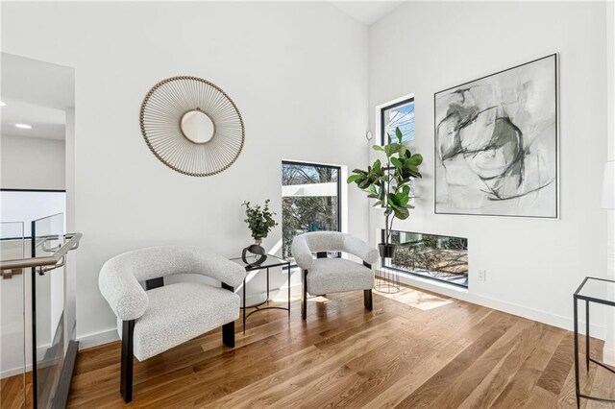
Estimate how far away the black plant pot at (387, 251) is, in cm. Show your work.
Endpoints: (378, 250), (395, 250)
Physical span ≈ 20.8 cm
Apparent span = 395 - 378 = 17 px
Focal length ≈ 270 px
Depth = focal length * physical span / apparent span = 270 * 20.8 / 17 = 330.4 cm
